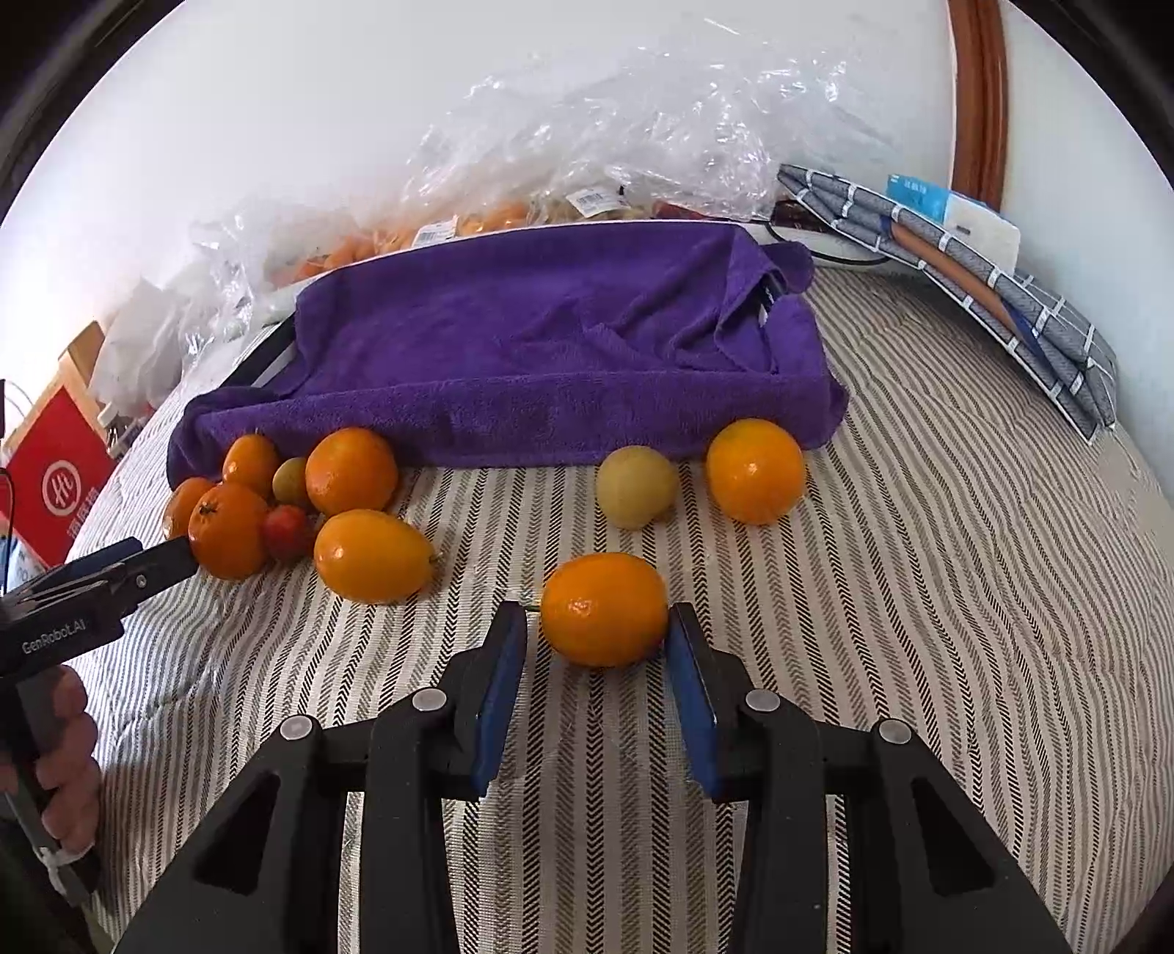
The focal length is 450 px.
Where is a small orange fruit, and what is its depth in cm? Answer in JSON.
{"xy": [605, 604], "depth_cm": 10.3}
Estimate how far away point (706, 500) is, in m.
0.16
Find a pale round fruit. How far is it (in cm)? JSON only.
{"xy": [637, 485], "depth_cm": 14.0}
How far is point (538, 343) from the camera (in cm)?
22.5
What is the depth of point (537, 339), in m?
0.23
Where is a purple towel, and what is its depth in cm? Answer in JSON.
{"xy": [572, 343], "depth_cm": 22.1}
